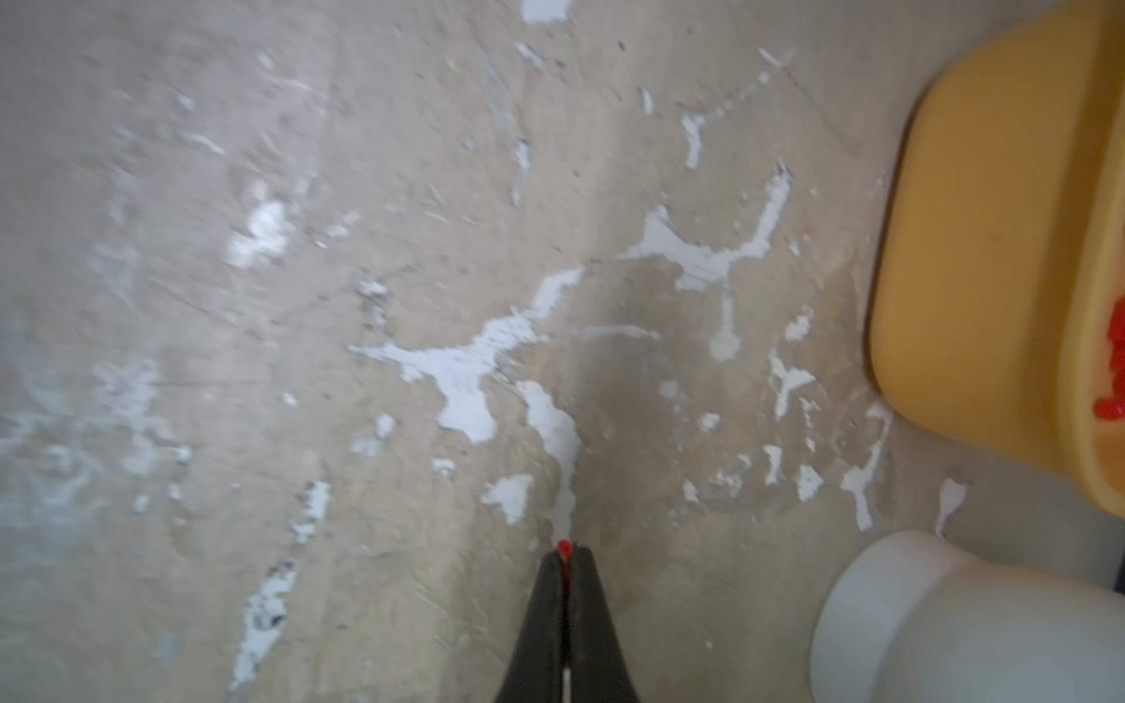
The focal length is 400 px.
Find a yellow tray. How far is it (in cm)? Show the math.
Location: (1002, 269)
Endpoints: (997, 39), (997, 451)
Apparent size = 451 - 39 = 412 px
Actual size ≈ 13.1 cm
Distance from the camera = focal length · actual size / apparent size = 400 · 13.1 / 412 = 12.7 cm
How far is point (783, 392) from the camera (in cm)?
15.8
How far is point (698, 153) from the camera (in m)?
0.14
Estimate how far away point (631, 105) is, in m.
0.13
